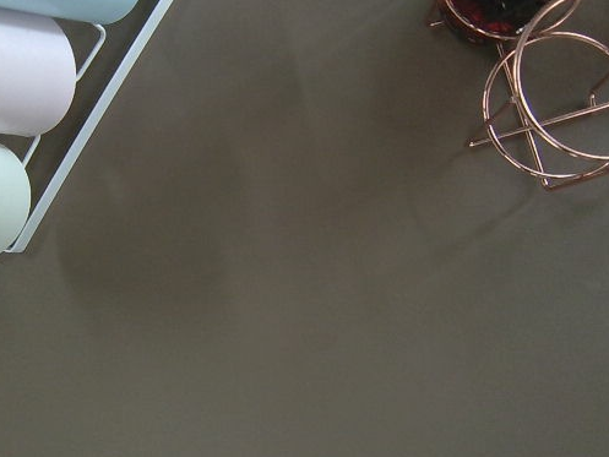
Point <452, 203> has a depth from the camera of forty centimetres.
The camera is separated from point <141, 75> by forty-one centimetres.
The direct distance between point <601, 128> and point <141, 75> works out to thirty-two centimetres.
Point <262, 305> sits forty centimetres from the camera.
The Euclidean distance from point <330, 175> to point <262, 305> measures ten centimetres.
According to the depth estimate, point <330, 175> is forty centimetres from the camera.
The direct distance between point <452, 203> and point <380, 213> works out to five centimetres.
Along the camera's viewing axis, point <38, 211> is forty centimetres out.
